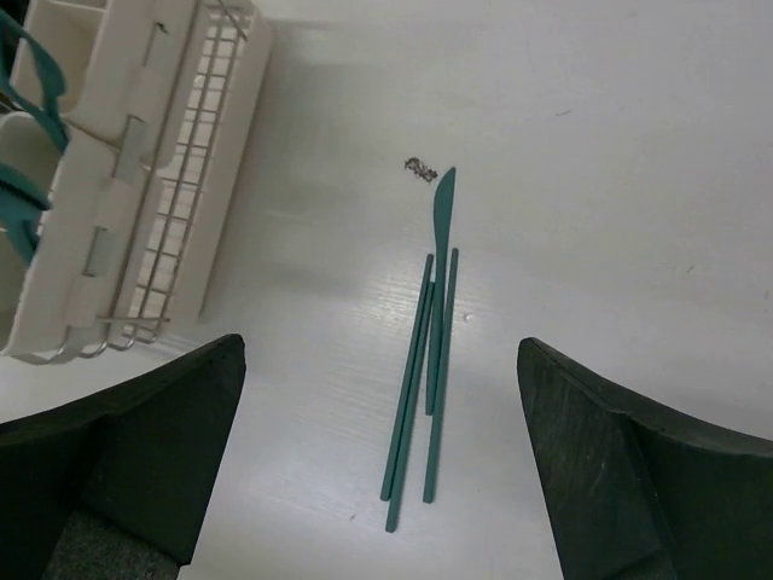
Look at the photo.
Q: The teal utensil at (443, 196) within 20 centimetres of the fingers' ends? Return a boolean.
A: False
